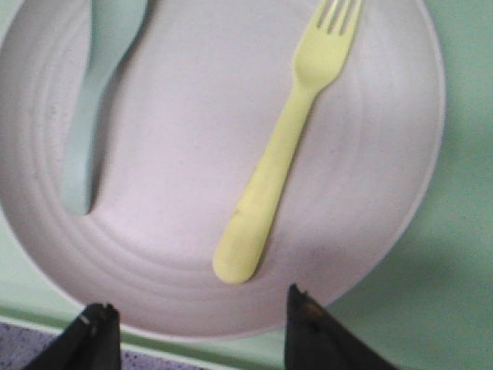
fingers -> the off-white plate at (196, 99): lateral, vertical, depth? -> 0.1 centimeters to the left, then 3.8 centimeters up, then 16.1 centimeters forward
Are my fingertips within 40 centimeters of the light-green tray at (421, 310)? -> Yes
